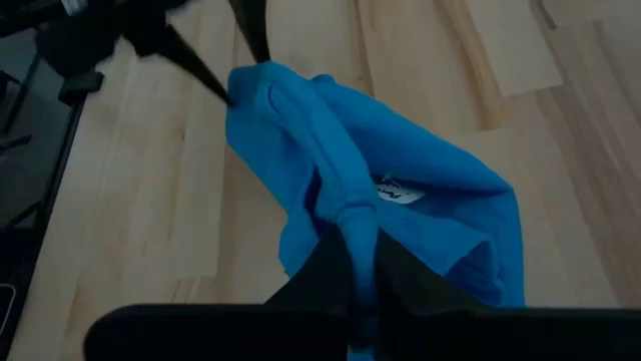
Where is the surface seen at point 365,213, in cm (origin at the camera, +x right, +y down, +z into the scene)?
(1.3, 0.9, 9.7)

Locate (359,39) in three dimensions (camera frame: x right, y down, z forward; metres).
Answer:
(0.034, -0.130, 0.295)

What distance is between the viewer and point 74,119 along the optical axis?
0.373m

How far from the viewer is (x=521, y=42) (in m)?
0.247

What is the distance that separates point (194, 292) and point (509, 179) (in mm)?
236

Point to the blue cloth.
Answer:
[345, 217]

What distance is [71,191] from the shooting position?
1.074ft

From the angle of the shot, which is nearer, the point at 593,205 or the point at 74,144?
the point at 593,205

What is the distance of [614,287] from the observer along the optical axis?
6.84 inches

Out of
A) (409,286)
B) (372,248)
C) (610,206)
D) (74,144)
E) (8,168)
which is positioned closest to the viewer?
(409,286)

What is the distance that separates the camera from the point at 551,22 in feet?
0.808

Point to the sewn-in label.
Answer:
(402, 191)

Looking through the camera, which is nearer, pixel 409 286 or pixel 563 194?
pixel 409 286

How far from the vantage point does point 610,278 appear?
17.6 centimetres

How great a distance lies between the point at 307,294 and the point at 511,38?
27.6 centimetres

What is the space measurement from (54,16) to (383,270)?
24.78 inches

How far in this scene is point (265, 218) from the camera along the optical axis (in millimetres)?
251

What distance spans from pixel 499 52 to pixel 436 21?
2.43 inches

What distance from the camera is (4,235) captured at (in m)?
0.313
